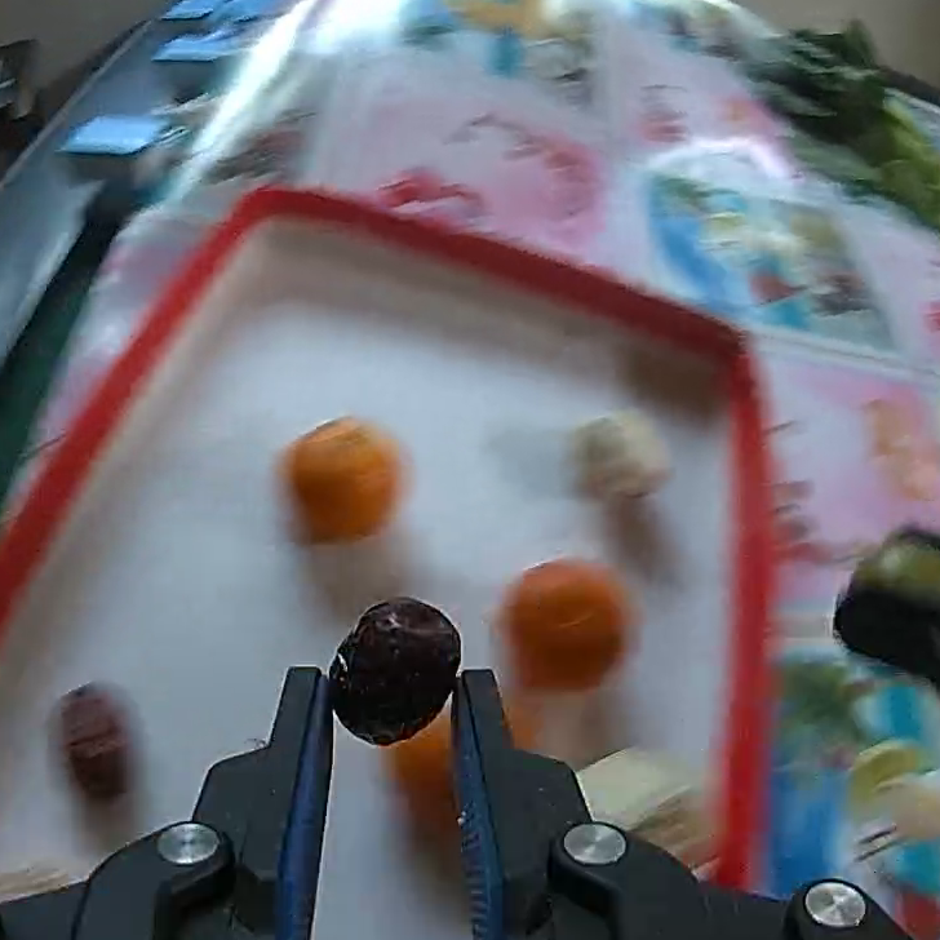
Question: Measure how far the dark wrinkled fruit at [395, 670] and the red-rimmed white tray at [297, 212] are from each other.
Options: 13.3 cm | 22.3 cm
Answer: 22.3 cm

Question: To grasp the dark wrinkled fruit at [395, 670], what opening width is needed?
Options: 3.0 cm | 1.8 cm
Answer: 1.8 cm

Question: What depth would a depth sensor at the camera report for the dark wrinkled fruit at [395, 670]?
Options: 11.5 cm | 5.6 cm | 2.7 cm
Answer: 11.5 cm

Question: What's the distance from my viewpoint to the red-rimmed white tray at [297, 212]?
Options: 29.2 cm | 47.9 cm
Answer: 29.2 cm

